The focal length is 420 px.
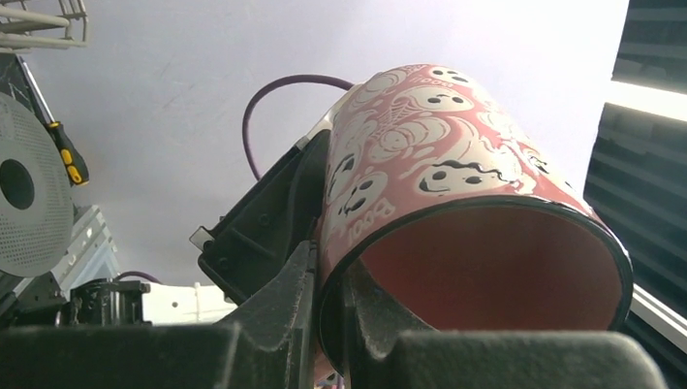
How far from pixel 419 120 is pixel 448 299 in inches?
3.04

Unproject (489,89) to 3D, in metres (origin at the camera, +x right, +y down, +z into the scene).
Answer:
(0.252, -0.180, 0.728)

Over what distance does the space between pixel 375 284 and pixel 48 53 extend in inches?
27.80

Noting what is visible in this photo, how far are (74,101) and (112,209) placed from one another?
18.9cm

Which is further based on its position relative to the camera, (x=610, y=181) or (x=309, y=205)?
(x=610, y=181)

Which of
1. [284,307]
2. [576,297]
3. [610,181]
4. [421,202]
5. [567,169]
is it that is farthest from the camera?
[610,181]

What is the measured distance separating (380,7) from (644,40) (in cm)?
216.9

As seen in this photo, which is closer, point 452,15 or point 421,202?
point 421,202

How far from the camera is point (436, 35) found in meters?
0.678

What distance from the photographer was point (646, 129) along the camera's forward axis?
2.236 meters

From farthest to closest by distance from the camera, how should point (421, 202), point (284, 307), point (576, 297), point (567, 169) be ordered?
point (567, 169) > point (576, 297) > point (421, 202) > point (284, 307)

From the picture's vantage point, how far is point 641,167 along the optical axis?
2298mm

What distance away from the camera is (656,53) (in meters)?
2.118

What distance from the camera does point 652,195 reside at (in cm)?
225.4

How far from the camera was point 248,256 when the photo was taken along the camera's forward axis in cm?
21.6

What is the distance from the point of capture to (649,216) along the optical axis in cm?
228.6

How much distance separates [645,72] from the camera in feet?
7.161

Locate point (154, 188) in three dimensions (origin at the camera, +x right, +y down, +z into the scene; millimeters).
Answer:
(-326, -10, 714)

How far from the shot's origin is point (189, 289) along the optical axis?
0.503 metres

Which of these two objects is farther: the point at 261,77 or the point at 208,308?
the point at 261,77

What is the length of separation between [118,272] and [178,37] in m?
0.434

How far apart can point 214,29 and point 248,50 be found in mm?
57

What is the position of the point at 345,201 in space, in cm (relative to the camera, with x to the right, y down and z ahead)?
(0.1, 0.2, 13.7)
